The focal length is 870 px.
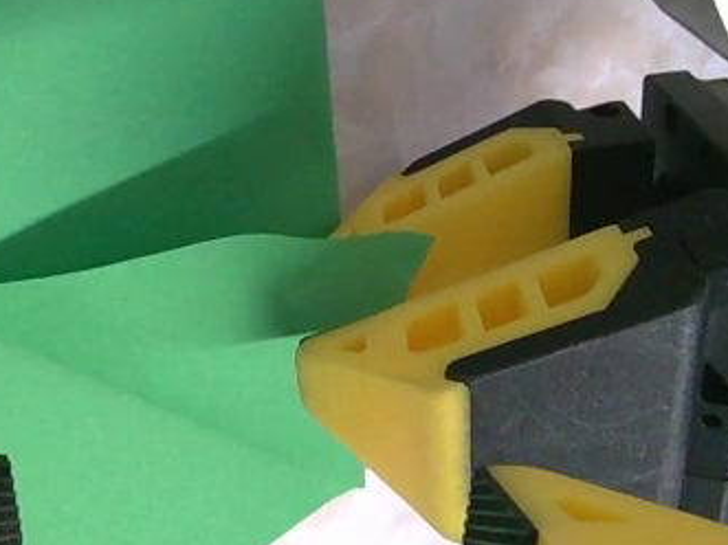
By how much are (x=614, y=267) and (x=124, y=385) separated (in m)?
0.095

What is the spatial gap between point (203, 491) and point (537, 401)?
0.295ft

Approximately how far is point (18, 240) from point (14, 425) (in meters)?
0.036

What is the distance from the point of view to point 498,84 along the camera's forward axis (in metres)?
0.237

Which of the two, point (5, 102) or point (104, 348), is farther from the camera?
point (104, 348)

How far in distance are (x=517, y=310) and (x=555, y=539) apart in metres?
0.076

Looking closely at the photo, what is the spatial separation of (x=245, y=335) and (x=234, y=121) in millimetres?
45

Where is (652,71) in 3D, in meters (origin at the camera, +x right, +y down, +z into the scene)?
(0.093, -0.066, 0.294)

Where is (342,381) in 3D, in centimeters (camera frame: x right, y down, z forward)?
(-0.4, 1.9, 15.5)

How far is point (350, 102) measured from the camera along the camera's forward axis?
200 millimetres

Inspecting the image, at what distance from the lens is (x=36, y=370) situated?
0.518 ft

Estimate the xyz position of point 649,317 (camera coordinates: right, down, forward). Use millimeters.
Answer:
(40, 6, 132)

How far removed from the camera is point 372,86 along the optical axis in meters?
0.203

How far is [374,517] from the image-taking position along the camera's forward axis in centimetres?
24.4

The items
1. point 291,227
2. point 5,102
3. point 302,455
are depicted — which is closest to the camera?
point 5,102

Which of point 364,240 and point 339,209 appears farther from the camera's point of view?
point 339,209

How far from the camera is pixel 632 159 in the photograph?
17.6 cm

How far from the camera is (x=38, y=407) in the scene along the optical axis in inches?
6.31

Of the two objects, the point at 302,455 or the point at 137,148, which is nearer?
the point at 137,148

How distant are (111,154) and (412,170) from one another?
7.0 centimetres

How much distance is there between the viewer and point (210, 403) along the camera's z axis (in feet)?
0.619

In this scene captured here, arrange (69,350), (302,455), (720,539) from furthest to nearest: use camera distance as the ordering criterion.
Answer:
(302,455) > (69,350) > (720,539)

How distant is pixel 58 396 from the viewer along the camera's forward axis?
0.163m
